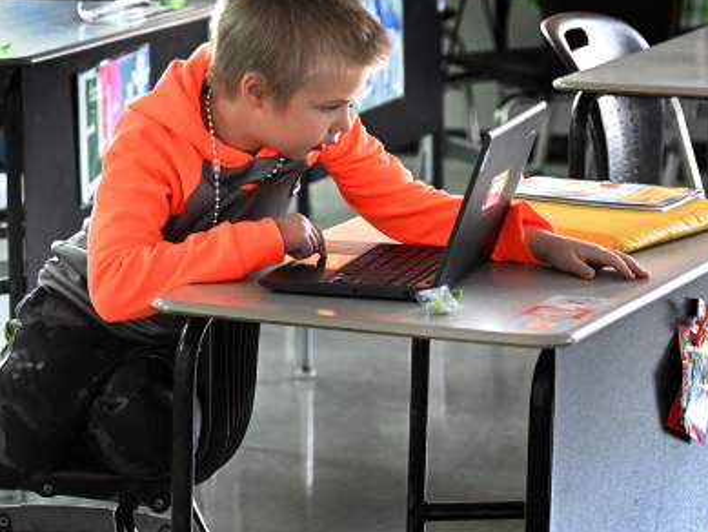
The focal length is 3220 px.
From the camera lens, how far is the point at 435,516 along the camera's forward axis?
4431 mm

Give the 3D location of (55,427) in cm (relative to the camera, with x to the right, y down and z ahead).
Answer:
(-34, 19, 372)

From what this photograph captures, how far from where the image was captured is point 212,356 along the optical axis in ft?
11.4

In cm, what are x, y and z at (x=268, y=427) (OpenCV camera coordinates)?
(-18, 35, 692)

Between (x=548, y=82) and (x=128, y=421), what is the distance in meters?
6.13

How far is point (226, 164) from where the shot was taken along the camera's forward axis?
3.62 m

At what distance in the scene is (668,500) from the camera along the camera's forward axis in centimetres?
383

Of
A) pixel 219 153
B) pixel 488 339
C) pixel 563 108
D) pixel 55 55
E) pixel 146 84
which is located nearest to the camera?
pixel 488 339

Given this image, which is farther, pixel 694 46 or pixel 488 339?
pixel 694 46

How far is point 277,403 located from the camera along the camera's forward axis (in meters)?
7.21

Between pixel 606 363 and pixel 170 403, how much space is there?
0.52 metres

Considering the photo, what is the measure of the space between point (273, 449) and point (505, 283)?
3.28 m

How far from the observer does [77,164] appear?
20.0 feet

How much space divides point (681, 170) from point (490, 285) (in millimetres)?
7768

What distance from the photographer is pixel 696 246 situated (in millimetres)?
3737

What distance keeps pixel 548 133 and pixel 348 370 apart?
4.19 meters

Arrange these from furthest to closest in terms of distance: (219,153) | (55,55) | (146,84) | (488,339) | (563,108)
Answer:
(563,108), (146,84), (55,55), (219,153), (488,339)

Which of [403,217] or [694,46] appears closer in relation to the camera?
[403,217]

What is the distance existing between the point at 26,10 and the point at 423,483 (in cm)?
257

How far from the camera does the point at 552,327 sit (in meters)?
3.03

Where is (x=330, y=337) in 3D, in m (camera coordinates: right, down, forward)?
(-0.06, 0.18, 8.20)

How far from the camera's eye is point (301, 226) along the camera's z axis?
3.41 metres

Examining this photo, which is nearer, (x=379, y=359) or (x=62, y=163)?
(x=62, y=163)
